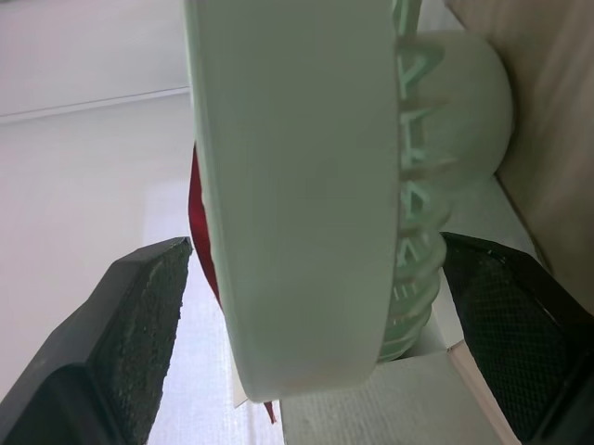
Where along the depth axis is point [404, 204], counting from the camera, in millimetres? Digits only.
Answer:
65
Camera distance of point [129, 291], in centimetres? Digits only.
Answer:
6.7
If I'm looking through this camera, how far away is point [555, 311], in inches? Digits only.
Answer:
2.5
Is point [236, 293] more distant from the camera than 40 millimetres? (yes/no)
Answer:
Yes
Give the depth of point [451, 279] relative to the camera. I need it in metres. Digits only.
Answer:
0.094
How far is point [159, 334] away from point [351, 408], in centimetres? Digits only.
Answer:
10.6
